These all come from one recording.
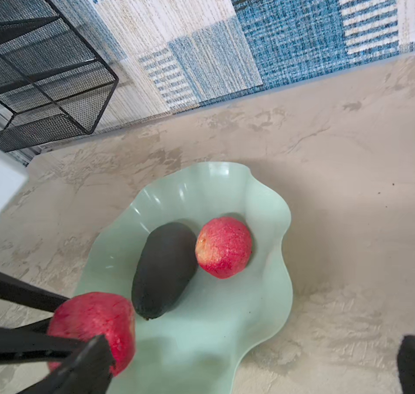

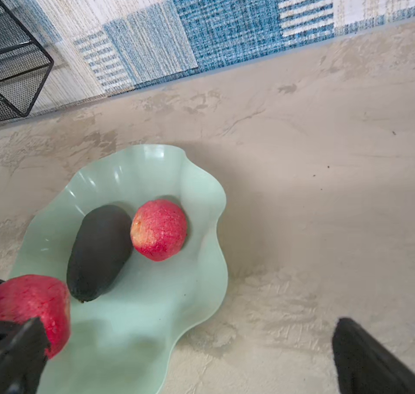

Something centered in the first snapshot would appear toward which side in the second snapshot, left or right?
left
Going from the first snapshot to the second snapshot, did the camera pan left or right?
right
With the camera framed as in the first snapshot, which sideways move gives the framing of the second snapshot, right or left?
right
